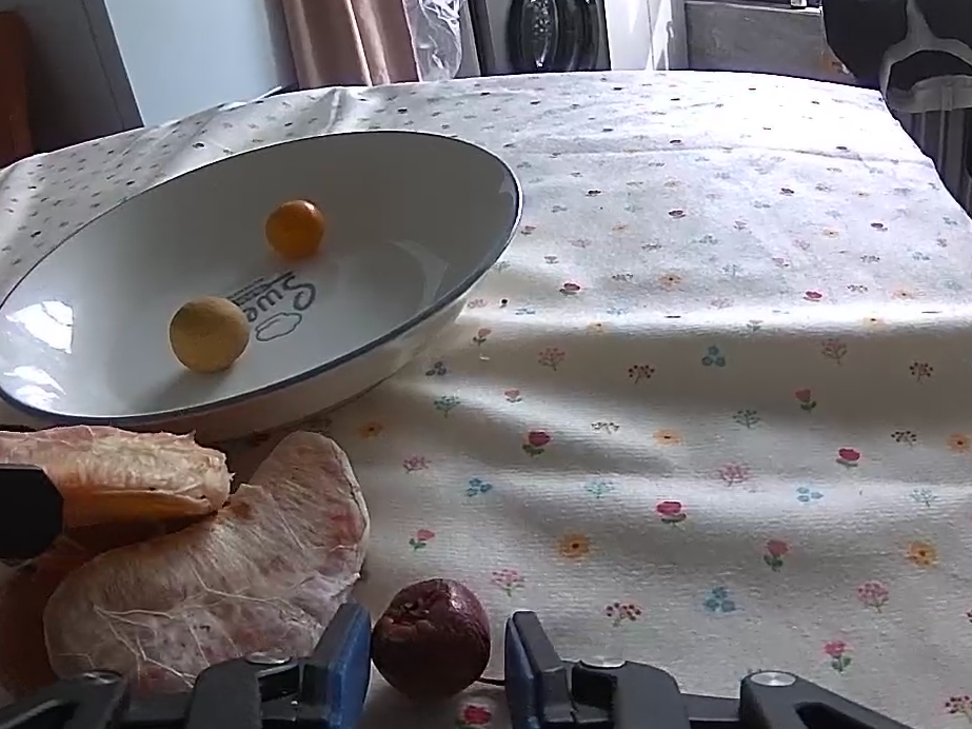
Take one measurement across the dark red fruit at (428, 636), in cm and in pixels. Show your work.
Real size ≈ 2.3 cm
Edges: (404, 587), (457, 693)
Size in the image = √((457 − 404)² + (693 − 587)²) = 119 px
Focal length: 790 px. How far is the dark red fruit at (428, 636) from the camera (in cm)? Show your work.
Distance from the camera = focal length × real size ÷ size in the image = 790 × 2.3 ÷ 119 = 15.3 cm
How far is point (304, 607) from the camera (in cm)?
15.8
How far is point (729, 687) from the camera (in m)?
0.153
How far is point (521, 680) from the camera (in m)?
0.109
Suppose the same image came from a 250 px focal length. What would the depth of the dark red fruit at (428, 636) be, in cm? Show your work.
Distance from the camera = focal length × real size ÷ size in the image = 250 × 2.3 ÷ 119 = 4.8 cm
